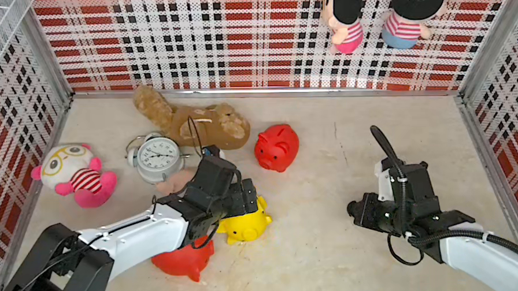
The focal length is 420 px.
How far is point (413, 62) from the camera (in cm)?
121.4
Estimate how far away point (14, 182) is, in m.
1.025
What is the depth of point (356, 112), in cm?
122.3
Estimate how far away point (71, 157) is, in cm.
101.3
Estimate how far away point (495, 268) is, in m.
0.537
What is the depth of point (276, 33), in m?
1.136
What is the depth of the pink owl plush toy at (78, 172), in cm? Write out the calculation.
Actual span ~ 13.8 cm
Edge pixels: (64, 196), (93, 147)
Span in pixels = sqrt((93 - 64)**2 + (196 - 147)**2) = 57 px
Distance from the camera = focal length * actual span / span in pixels = 420 * 13.8 / 57 = 101.7 cm
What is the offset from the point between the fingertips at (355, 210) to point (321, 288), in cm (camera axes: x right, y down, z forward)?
-7.8, 15.7, -3.3
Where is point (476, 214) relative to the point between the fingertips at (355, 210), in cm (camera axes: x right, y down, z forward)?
30.3, 2.4, 7.8
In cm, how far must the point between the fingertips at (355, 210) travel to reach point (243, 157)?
31.8
